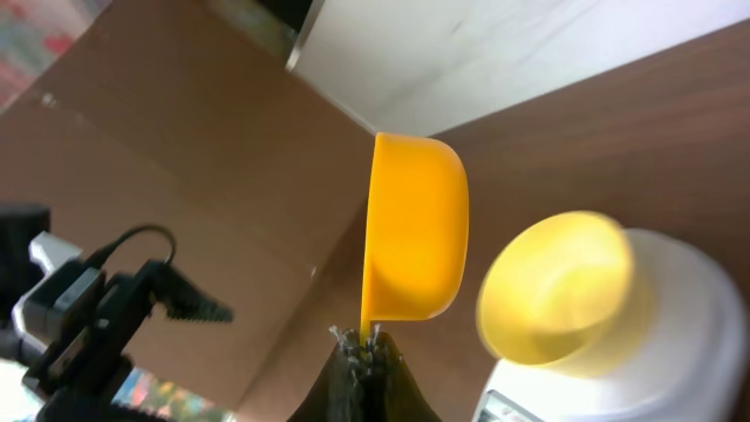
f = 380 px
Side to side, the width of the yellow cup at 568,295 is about 113 millimeters.
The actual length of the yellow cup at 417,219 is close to 51 millimeters.
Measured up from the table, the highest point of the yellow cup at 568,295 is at 88 millimeters.
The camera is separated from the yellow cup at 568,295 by 296 millimeters.
